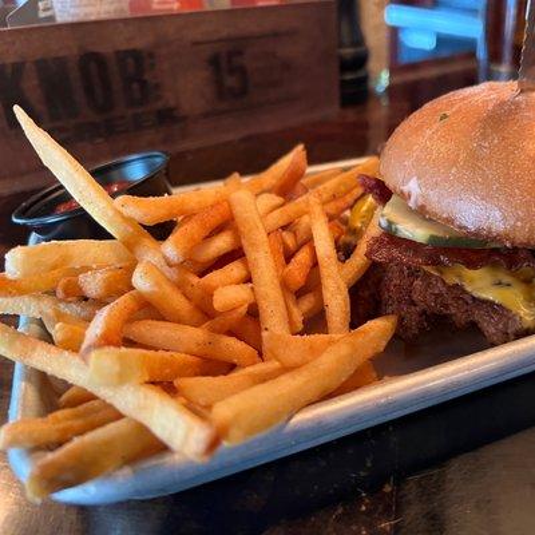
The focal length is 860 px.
### If you stretched a string from the smashed burger patty at (503, 325) straight to the french fry at (102, 205), how long would it be?
Approximately 5.9 inches

### Longest visible extent of the black ramekin at (104, 174)?
Approximately 2.7 inches

### Need to know how long the french fry at (102, 205) is before moving on.
Approximately 3.8 inches

### To grasp the french fry at (102, 205), what opening width is needed?
Approximately 0.4 inches

### How far are the black ramekin at (104, 174) and the toasted brioche bun at (528, 170) from each other?
Approximately 8.1 inches

